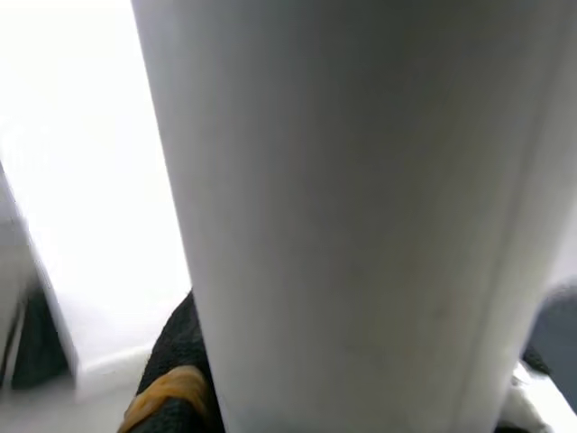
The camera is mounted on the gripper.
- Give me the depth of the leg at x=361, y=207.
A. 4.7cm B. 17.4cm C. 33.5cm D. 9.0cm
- A
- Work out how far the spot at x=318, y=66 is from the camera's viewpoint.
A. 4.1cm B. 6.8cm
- A
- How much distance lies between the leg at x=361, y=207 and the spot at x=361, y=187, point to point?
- 0.3cm
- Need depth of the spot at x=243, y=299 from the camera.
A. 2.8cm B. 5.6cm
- B
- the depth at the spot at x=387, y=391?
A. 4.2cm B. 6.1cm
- B
